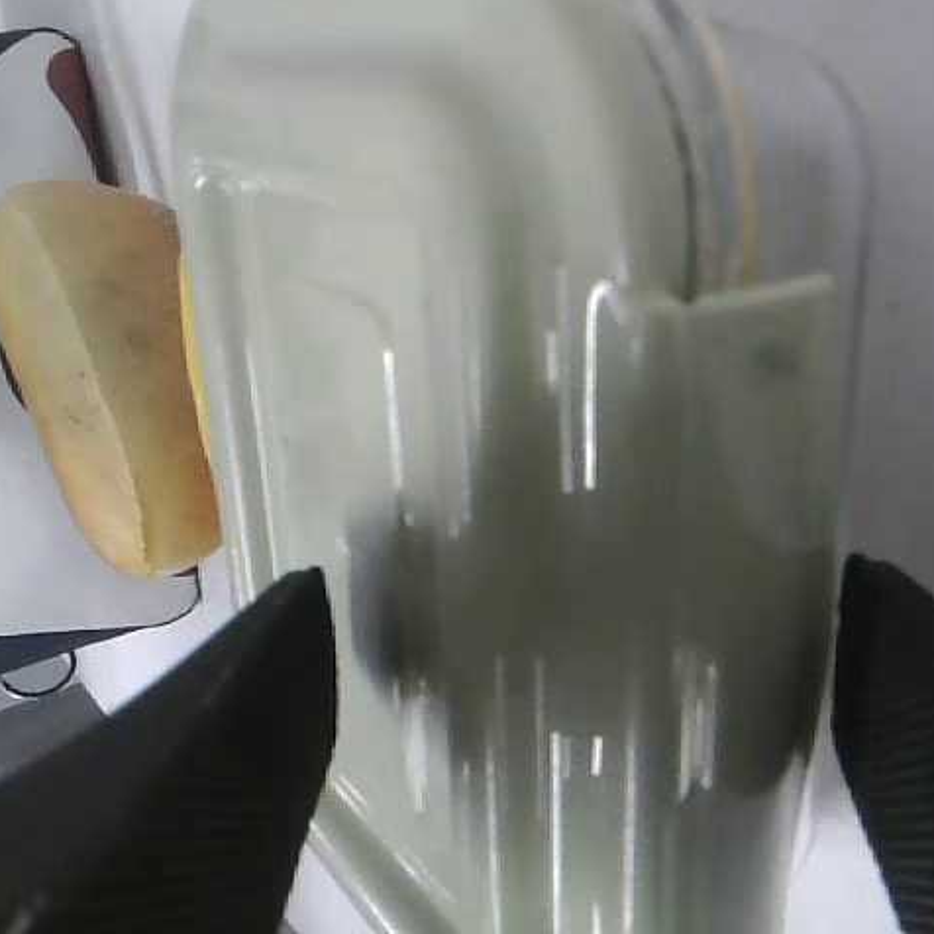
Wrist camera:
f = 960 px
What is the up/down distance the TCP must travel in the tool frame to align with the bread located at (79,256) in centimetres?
0.8 centimeters up
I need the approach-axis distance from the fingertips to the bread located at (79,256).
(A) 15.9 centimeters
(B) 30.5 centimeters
A
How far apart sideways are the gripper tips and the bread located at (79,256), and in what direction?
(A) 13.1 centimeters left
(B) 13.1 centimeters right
A
